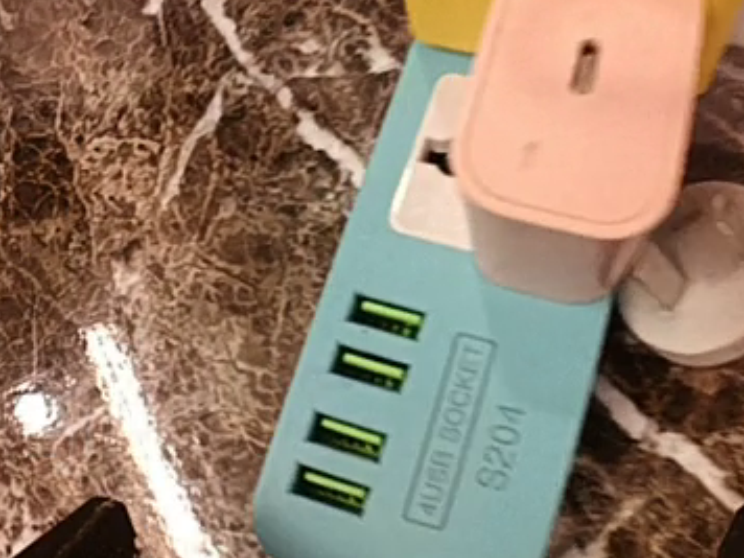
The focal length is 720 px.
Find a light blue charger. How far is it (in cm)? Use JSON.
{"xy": [419, 458], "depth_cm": 11.1}
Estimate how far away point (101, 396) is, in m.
0.149
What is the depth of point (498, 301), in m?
0.120
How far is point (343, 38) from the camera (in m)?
0.181
